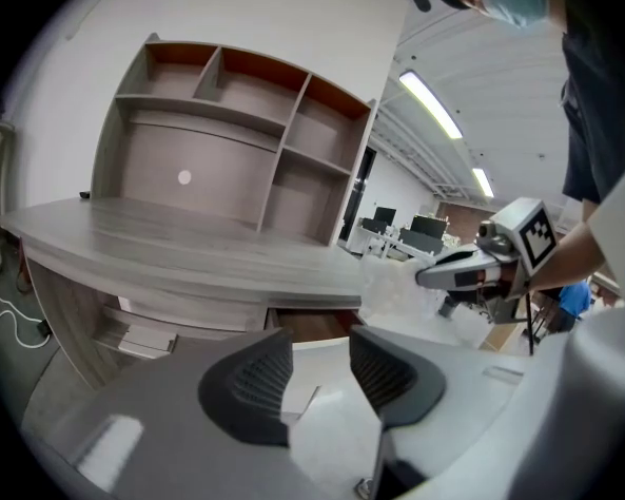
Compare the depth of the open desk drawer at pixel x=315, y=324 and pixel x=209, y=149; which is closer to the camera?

The open desk drawer at pixel x=315, y=324.

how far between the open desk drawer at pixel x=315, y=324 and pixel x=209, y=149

63.6 centimetres.

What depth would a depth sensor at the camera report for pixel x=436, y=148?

233.2 centimetres.

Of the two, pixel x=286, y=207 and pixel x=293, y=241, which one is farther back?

Pixel x=286, y=207.

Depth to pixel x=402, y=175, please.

370.4 centimetres.

